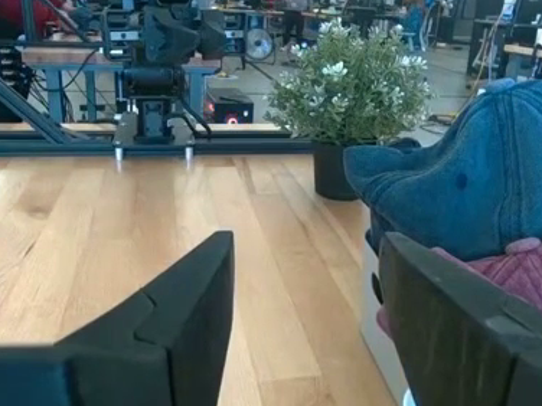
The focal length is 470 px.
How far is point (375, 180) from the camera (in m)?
0.296
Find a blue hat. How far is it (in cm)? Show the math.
Location: (538, 169)
Edges: (494, 86), (535, 236)
Apparent size = √((535 - 494)² + (236 - 86)²) = 156 px
Physical size ≈ 9.1 cm
Distance = focal length × physical size / apparent size = 470 × 9.1 / 156 = 27.4 cm
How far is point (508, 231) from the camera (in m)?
0.251
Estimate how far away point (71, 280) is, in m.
0.426
